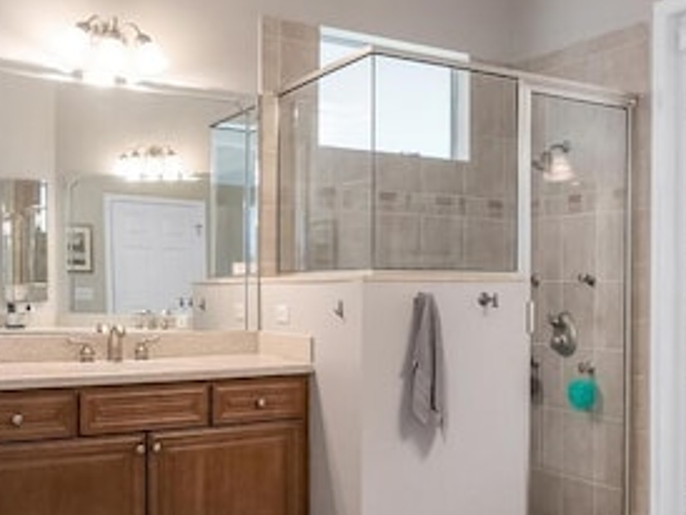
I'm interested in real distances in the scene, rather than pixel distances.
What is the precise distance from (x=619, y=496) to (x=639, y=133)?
1583 millimetres

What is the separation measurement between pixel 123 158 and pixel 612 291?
6.75ft

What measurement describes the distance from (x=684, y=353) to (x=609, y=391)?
373mm

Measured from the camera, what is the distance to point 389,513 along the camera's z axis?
2972 mm

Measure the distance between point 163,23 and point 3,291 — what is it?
1.20 m

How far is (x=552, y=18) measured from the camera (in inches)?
161

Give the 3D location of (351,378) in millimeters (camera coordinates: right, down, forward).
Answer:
(42, 424, 3001)

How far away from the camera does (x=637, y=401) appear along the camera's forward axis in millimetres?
3491

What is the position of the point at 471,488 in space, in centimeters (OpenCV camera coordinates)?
(48, 87, 313)

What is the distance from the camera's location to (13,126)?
342 centimetres

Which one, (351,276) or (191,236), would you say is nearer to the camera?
(351,276)

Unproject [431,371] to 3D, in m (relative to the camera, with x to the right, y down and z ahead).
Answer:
(0.32, 0.40, 2.97)

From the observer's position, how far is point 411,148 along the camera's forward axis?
10.6ft

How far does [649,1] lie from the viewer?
11.5 ft

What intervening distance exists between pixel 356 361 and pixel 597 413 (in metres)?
1.24

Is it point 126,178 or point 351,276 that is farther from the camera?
point 126,178

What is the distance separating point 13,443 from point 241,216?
49.1 inches

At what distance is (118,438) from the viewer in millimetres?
3011

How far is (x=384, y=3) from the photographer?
402 cm

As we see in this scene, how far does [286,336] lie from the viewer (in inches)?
136
